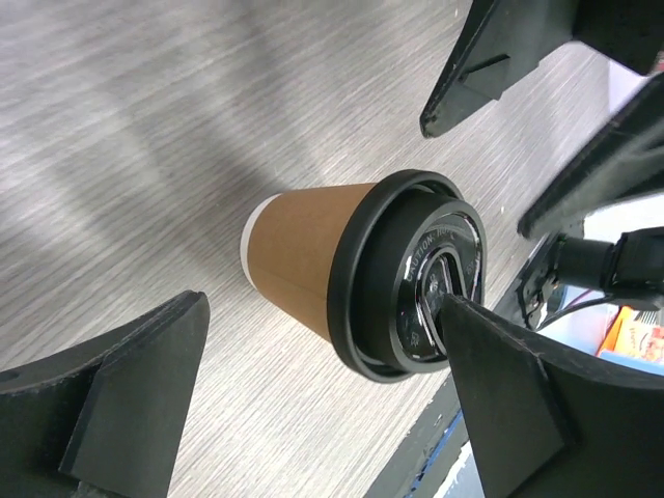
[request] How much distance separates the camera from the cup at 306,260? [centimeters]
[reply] around 15.6 cm
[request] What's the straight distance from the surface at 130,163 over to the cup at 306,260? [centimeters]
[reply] around 8.8 cm
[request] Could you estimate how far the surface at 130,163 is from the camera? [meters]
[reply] around 0.172 m
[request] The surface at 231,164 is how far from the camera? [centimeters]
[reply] around 20.4 cm
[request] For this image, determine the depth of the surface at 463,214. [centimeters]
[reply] around 15.9 cm
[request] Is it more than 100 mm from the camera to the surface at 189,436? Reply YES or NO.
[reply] YES
